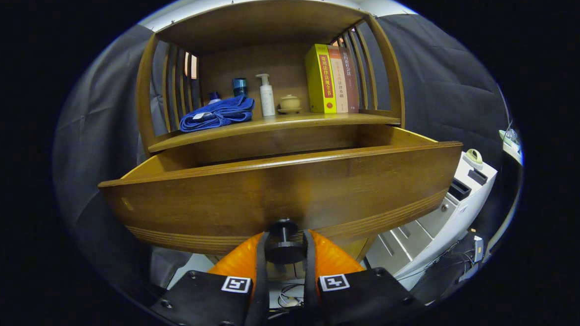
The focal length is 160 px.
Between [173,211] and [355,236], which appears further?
[355,236]

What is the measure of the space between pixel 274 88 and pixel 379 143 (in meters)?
0.45

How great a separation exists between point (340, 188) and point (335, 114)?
0.31 meters

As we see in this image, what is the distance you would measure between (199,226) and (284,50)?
70.8cm

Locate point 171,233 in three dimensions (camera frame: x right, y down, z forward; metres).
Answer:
(-0.146, 0.097, 0.141)

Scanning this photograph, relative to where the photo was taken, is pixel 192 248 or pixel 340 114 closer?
pixel 192 248

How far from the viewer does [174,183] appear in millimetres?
122

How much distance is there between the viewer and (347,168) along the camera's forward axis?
0.13m

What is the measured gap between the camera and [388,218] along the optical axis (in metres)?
0.16

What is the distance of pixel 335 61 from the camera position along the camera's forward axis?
393 mm

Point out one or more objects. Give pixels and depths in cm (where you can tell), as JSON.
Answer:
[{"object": "small blue-capped bottle", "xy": [214, 97], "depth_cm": 51.1}, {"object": "small lidded pot", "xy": [290, 104], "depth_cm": 51.6}, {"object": "white pump bottle", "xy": [266, 95], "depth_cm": 53.3}, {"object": "countertop", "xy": [272, 128], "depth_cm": 26.6}, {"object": "drawer", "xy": [282, 195], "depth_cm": 13.5}, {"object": "dark knob", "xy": [283, 239]}]

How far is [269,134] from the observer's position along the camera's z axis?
43.0 cm

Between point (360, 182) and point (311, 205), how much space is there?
0.05m

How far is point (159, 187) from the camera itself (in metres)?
0.12

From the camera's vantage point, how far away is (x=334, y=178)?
135mm

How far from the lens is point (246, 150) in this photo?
1.440ft

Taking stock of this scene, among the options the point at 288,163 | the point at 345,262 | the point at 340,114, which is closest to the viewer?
the point at 345,262

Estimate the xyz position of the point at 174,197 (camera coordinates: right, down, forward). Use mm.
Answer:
(-112, 37, 126)
